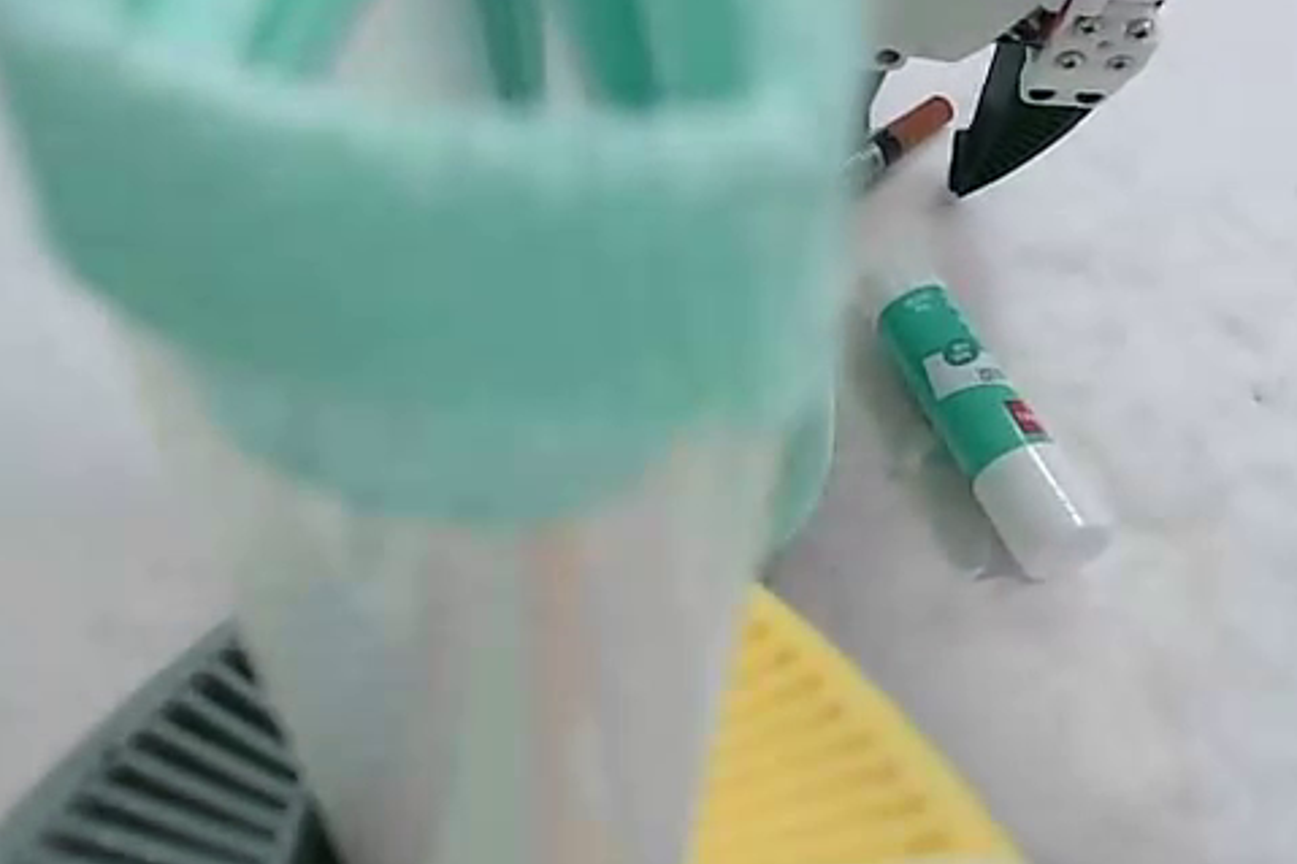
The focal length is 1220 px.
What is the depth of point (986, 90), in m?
0.302
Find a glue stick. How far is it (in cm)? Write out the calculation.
Location: (1046, 515)
Edge pixels: (945, 445), (1019, 395)
Size in the image = √((1019 - 945)² + (445 - 395)²) = 89 px
Actual size ≈ 1.9 cm
Distance = focal length × actual size / size in the image = 1220 × 1.9 / 89 = 26.0 cm
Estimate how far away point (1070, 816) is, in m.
0.221
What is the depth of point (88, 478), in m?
0.287
